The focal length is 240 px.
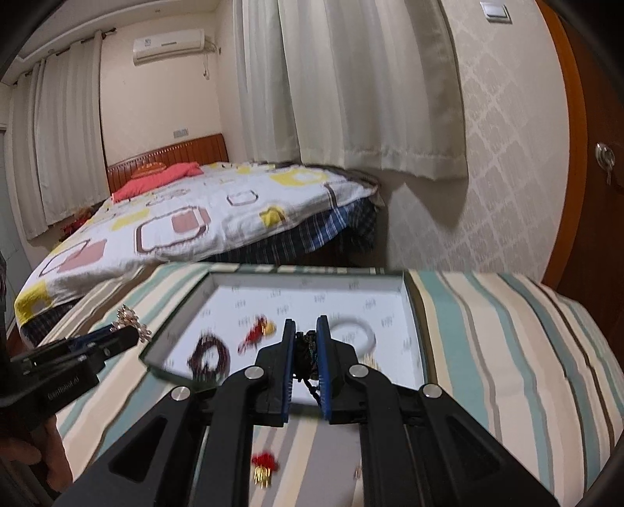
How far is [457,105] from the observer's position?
1.532 ft

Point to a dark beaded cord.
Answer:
(306,351)

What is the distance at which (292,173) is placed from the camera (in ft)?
3.373

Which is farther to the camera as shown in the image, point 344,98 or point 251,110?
point 251,110

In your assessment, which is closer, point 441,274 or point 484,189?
point 441,274

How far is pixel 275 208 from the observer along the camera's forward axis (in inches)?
29.80

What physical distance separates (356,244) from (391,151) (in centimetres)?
45.8

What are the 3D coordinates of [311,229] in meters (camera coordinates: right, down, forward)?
(0.023, -0.131, 0.831)

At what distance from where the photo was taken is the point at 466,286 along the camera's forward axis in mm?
358

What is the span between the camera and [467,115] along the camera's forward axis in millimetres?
476

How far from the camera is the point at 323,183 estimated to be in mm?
865

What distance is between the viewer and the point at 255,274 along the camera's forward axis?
1.252ft

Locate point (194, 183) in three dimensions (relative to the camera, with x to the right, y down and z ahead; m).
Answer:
(-0.699, -0.534, 1.341)

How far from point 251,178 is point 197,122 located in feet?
5.995

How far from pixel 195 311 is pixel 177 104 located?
2677 mm

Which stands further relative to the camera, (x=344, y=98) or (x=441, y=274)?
(x=344, y=98)

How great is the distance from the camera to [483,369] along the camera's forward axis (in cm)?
20.3

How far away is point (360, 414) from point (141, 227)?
85.3 cm
